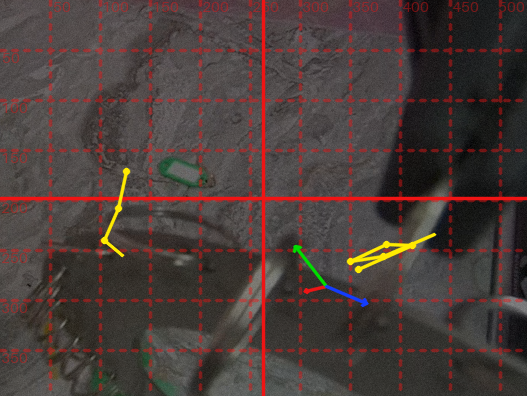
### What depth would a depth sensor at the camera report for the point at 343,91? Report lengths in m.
0.593 m

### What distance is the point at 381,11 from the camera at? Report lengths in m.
0.703 m

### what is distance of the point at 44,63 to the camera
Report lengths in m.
0.593 m

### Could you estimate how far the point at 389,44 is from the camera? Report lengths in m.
0.638 m

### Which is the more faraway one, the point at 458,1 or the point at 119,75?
the point at 119,75

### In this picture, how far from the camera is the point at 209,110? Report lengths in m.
0.565 m

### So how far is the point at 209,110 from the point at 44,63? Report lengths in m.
0.212 m

